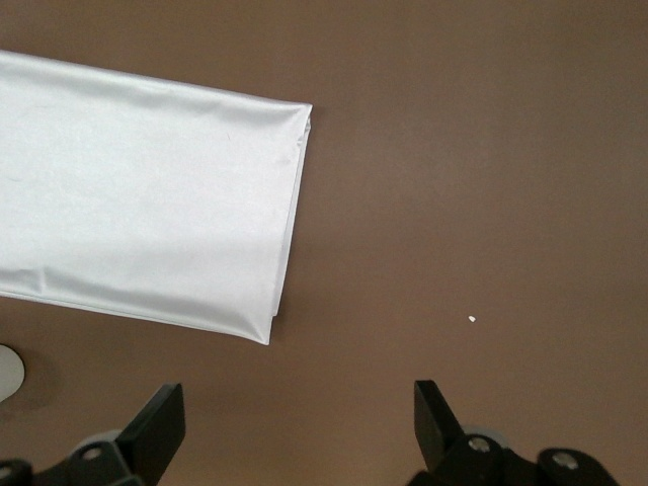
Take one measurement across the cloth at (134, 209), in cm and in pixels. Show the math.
Physical size ≈ 34.7 cm
Edge pixels: (116, 314), (157, 79)
Size in pixels = √((157 - 116)² + (314 - 79)²) = 239 px
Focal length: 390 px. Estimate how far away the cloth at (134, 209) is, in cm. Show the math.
Depth = focal length × physical size / size in pixels = 390 × 34.7 / 239 = 56.6 cm
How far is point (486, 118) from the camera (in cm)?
55.8
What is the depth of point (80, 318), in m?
0.590
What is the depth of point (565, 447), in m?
0.602
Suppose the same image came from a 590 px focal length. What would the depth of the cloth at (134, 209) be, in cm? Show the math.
Depth = focal length × physical size / size in pixels = 590 × 34.7 / 239 = 85.7 cm
